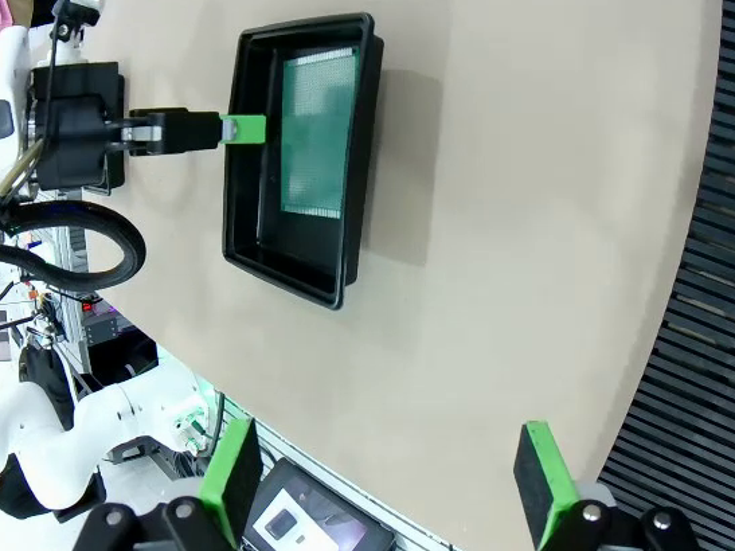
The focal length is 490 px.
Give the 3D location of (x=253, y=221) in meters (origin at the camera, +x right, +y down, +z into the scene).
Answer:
(-0.097, -0.047, 0.401)

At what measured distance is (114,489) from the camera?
9.340 feet

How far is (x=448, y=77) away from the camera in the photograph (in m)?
0.285

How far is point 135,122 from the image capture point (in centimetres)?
28.7

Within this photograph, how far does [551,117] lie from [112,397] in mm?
857

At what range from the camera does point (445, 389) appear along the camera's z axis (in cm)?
33.8

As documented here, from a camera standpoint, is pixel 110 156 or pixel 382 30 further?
pixel 110 156

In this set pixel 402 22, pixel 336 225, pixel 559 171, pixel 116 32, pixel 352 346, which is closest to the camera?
pixel 559 171

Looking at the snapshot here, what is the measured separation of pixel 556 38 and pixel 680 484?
26.1 cm

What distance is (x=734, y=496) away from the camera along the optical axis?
0.188m

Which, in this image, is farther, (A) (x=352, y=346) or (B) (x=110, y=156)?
(B) (x=110, y=156)

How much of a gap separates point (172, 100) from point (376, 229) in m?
0.335

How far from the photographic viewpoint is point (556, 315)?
271 mm

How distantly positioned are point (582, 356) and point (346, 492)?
0.521m

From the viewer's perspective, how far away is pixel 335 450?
1.440 ft

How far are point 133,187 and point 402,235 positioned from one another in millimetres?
469

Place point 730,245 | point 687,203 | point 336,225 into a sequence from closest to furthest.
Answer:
point 730,245 < point 687,203 < point 336,225

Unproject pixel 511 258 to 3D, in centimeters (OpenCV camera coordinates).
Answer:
(8.7, -1.1, 28.4)

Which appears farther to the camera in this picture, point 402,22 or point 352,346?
point 352,346

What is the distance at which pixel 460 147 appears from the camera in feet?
0.954

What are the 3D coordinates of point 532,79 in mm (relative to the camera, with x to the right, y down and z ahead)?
(94, -113, 250)

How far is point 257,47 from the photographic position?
34.4 centimetres

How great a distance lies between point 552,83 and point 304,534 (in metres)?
0.679
